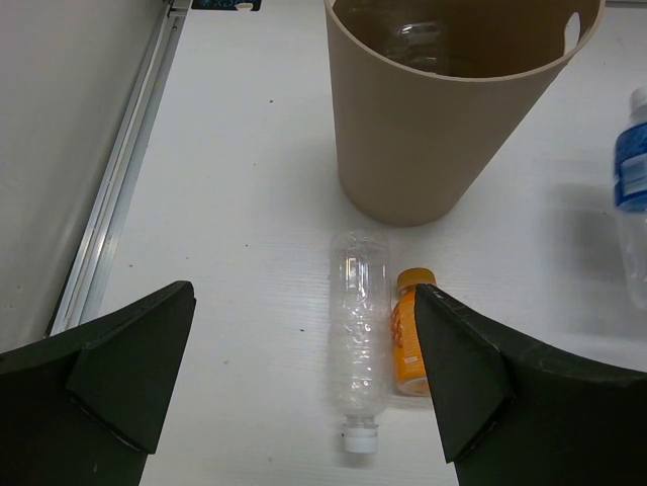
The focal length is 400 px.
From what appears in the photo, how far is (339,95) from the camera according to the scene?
0.321m

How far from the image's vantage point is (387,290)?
43.0cm

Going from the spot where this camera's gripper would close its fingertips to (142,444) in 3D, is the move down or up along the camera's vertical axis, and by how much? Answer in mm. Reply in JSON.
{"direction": "down", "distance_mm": 38}

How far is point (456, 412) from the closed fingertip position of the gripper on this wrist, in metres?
0.068

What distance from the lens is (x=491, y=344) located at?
85mm

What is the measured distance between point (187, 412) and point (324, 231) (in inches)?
9.57

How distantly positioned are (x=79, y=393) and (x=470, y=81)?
0.783 feet

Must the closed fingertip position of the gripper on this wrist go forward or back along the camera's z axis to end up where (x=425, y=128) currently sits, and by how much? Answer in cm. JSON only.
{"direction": "forward", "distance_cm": 13.1}

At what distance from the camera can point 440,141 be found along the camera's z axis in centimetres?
29.2

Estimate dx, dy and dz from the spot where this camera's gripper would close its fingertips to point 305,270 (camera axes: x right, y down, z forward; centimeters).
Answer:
(-0.6, 1.0, 30.4)

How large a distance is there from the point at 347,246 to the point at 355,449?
211 millimetres

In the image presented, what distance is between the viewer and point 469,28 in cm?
36.7

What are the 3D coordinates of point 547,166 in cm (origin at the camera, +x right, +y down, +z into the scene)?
(29.0, -10.0, 49.2)

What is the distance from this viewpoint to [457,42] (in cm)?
37.7

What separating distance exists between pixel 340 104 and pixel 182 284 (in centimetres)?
23.9

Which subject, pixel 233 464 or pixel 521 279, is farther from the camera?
pixel 521 279

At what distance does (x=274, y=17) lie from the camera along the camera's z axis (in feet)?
1.984

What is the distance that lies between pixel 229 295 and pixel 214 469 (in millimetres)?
173

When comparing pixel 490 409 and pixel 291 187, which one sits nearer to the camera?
pixel 490 409

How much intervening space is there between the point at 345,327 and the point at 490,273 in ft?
0.580

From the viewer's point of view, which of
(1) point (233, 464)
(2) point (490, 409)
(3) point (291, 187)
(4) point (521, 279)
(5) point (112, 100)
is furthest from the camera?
(5) point (112, 100)

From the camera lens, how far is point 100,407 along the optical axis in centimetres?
8.9

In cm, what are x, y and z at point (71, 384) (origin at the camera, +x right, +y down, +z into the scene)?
(-4.9, 2.7, 7.8)

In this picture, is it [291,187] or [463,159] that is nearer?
[463,159]

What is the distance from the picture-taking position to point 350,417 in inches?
15.08

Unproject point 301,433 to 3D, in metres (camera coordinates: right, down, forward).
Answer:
(-0.014, 0.185, 0.391)

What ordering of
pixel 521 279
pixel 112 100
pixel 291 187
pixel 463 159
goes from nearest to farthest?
pixel 463 159, pixel 521 279, pixel 291 187, pixel 112 100
